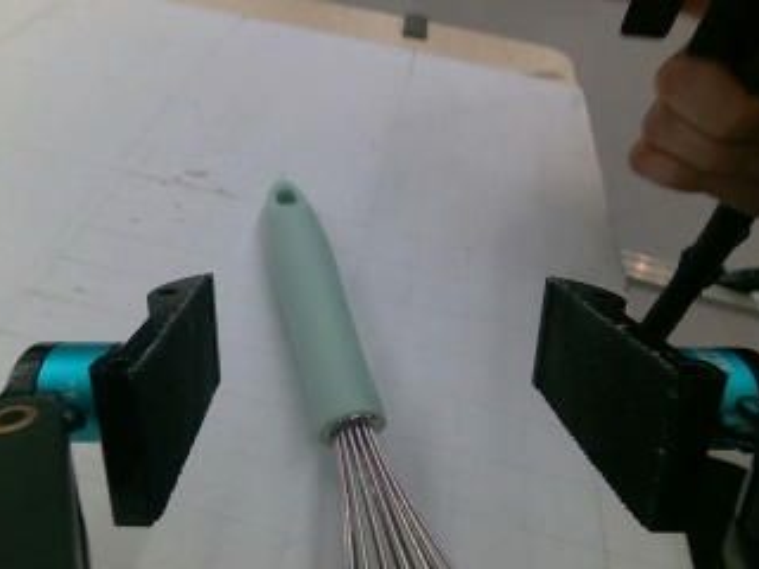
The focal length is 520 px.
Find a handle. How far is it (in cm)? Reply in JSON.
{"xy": [340, 387], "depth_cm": 15.1}
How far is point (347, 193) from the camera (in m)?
0.26
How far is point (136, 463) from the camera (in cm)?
7.0
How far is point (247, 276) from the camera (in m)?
0.21
